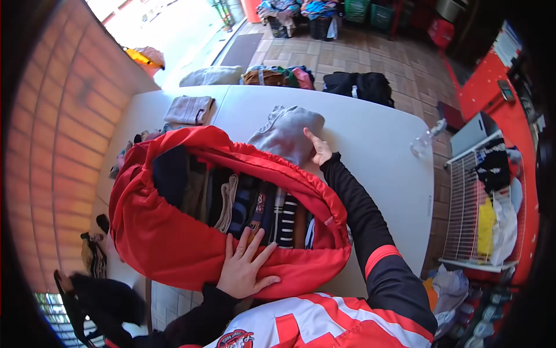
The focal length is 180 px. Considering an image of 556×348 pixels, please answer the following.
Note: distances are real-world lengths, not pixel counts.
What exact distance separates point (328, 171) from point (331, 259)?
219mm

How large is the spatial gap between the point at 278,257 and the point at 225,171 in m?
0.23

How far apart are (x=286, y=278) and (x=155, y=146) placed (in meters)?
0.35

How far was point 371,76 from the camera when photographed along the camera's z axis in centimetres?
81.3

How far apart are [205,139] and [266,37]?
7.605 feet

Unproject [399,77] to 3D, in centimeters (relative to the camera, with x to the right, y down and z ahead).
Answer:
(138.0, -108.7, 147.5)

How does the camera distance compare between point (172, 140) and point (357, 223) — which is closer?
point (172, 140)

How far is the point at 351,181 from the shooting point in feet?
1.30

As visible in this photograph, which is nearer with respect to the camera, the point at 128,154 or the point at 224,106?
the point at 128,154

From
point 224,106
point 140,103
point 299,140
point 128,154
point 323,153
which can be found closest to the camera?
point 128,154

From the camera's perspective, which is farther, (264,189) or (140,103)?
(140,103)

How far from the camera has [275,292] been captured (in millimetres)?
280

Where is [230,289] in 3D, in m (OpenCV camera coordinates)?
(-0.089, 0.214, 0.267)

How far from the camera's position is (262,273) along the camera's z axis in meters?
0.29

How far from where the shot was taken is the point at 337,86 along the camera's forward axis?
0.88 meters

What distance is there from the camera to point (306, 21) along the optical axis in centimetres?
152.2

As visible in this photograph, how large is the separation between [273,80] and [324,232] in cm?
82.0

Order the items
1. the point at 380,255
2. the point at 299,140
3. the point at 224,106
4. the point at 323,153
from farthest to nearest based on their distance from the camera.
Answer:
the point at 224,106, the point at 299,140, the point at 323,153, the point at 380,255

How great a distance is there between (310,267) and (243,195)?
193mm

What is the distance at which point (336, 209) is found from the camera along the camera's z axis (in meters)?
0.33

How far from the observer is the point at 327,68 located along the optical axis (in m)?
1.58

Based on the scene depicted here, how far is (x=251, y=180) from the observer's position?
1.231 ft

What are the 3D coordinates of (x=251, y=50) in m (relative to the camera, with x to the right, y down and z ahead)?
(-0.348, -1.515, 1.825)
